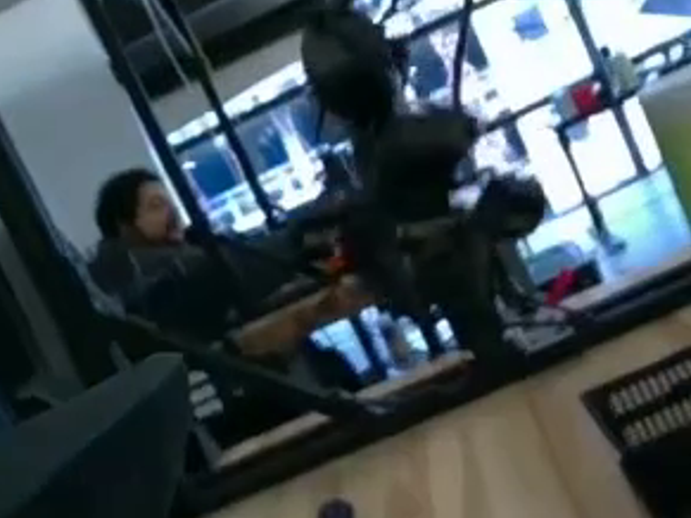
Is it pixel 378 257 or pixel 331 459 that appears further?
pixel 331 459

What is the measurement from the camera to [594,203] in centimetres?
432.1

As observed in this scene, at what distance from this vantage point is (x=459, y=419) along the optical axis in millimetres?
737

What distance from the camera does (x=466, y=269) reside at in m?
0.556

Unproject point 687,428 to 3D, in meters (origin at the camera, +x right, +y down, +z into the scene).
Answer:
(0.186, 0.092, 0.410)

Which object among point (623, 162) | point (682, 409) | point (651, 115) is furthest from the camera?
point (623, 162)

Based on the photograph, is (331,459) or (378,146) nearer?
(378,146)

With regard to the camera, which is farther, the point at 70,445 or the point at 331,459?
the point at 331,459

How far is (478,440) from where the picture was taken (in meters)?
0.669

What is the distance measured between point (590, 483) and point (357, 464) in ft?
0.914

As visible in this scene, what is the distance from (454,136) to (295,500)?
1.281ft

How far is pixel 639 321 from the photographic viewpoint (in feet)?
2.440

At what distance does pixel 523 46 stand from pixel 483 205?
13.286 feet

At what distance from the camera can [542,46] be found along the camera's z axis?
4.318m

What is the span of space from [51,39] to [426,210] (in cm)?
358.1

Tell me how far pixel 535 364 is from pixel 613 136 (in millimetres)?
3859

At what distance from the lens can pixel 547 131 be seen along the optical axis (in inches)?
170.45

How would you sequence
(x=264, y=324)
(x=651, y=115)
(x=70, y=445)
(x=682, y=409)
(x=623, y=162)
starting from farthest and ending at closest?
(x=623, y=162) → (x=264, y=324) → (x=651, y=115) → (x=682, y=409) → (x=70, y=445)

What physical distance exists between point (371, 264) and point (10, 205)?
15.48 inches

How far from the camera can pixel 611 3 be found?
424.9 centimetres

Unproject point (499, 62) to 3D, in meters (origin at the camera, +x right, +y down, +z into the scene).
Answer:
(0.878, -1.106, 4.350)

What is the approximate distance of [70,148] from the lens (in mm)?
3707

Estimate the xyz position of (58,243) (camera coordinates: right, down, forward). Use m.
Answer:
(-0.275, -0.015, 0.761)
